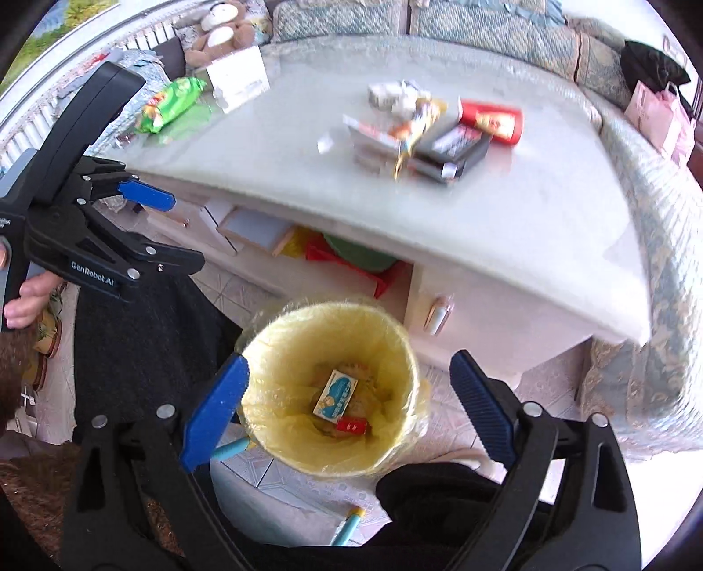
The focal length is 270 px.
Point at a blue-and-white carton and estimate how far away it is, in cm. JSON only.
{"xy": [335, 394], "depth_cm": 56.9}
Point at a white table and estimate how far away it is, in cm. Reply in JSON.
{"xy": [505, 211], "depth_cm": 23.8}
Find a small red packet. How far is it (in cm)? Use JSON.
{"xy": [351, 425], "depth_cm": 48.9}
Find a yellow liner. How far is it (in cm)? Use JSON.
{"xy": [395, 351], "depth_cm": 36.4}
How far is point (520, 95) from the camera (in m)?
0.396
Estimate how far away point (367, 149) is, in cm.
25.4
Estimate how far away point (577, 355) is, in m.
0.556
